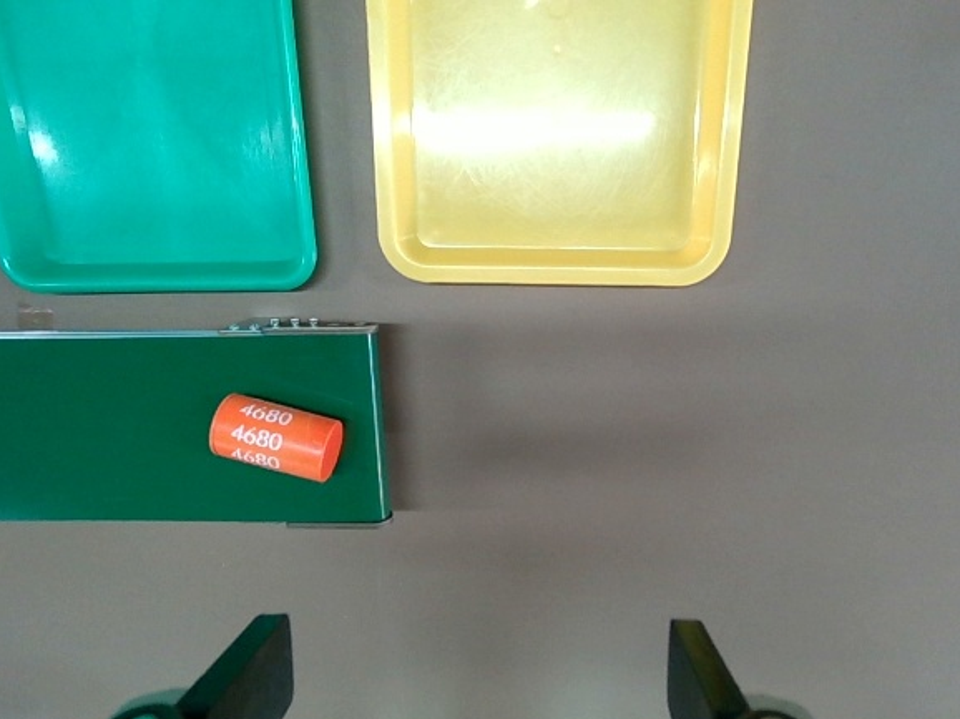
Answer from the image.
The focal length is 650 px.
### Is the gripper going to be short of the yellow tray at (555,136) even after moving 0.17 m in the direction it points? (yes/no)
Yes.

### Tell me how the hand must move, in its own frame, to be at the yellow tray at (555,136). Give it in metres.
0.034 m to the right / 0.221 m up / 0.348 m forward.

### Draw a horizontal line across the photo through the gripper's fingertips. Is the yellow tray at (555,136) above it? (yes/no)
Yes.

